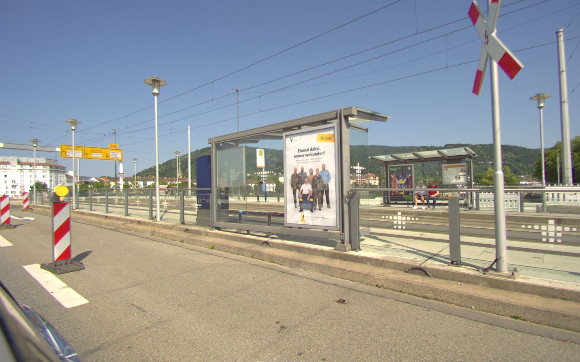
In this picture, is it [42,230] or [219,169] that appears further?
[42,230]

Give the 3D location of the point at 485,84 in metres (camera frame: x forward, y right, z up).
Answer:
(3.91, 2.60, 1.20)

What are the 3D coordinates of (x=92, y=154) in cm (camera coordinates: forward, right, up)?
(5033, -3216, 417)

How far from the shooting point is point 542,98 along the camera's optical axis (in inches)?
456

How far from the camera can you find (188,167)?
4045cm

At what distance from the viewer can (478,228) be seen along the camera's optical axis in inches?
323

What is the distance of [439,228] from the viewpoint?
863 centimetres

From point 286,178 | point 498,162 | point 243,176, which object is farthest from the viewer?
point 243,176

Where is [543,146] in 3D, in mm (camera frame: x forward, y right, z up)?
(11536, 9874, 1253)

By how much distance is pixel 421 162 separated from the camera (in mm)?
14373

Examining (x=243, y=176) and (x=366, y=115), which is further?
(x=243, y=176)

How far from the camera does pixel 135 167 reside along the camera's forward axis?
3508cm

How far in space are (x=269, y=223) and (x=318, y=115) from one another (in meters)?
4.13

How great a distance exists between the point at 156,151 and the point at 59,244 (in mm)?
3515

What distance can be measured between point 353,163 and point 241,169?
2.78 meters

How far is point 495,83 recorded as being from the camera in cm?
369

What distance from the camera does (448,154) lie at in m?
13.4

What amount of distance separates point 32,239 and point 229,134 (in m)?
6.71

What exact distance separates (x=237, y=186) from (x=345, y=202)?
2880 mm

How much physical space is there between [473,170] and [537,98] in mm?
3466

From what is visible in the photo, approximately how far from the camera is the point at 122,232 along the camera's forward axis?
966 centimetres

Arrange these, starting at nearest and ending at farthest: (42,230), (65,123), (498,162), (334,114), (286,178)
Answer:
(498,162) → (334,114) → (286,178) → (42,230) → (65,123)

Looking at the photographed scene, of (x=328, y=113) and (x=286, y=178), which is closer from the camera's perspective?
(x=328, y=113)
